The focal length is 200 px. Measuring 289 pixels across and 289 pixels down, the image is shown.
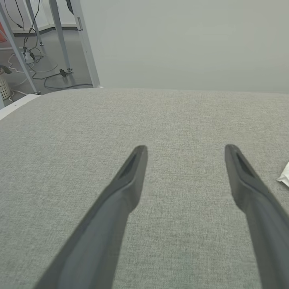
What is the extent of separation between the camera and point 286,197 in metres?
0.17

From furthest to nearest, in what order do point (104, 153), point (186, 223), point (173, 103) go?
point (173, 103), point (104, 153), point (186, 223)

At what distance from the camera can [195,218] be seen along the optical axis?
0.17 m

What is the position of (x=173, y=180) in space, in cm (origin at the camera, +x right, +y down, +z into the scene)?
(3.2, 3.8, 20.7)

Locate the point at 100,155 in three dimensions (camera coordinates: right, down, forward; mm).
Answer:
(-53, 13, 254)

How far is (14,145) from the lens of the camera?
0.30 meters

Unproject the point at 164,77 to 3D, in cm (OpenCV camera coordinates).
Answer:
(6.5, -21.5, 62.0)

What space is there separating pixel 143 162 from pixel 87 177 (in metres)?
0.15

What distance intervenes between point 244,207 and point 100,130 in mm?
245

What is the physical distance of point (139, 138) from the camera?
0.27 metres

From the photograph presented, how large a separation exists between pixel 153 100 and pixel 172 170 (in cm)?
17.7

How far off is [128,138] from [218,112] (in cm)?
14.8

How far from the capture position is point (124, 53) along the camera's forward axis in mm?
606

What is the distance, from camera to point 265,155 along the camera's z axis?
0.21 m

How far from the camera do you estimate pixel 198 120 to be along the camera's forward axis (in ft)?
0.93

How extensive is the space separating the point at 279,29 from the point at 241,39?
96mm

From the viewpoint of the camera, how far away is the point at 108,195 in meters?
0.08

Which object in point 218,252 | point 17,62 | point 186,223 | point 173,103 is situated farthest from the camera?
point 17,62

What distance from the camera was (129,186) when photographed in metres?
0.08

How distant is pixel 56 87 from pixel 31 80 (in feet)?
0.49

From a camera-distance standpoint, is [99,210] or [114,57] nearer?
[99,210]

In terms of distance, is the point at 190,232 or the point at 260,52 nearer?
the point at 190,232

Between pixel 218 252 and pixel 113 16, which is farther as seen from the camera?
pixel 113 16
